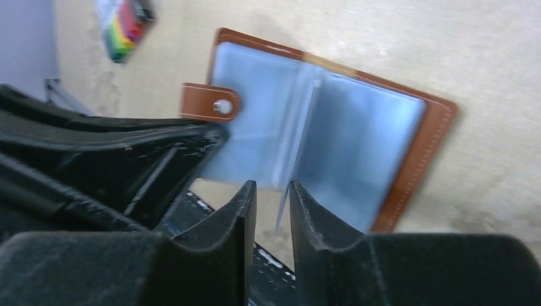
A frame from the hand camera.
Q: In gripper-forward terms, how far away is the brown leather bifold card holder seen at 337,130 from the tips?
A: 4.2 centimetres
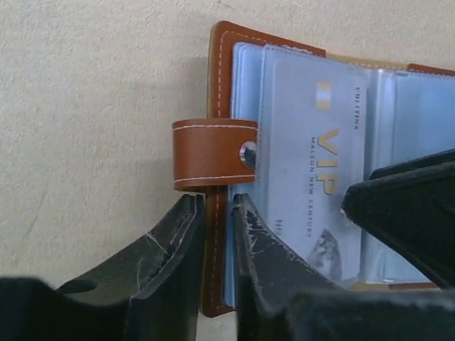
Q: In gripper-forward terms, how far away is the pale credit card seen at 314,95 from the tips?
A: 4.2 centimetres
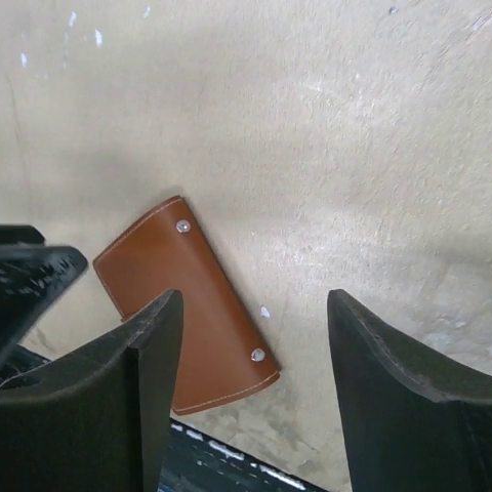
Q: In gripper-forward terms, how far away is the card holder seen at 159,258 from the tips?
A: 5.7 centimetres
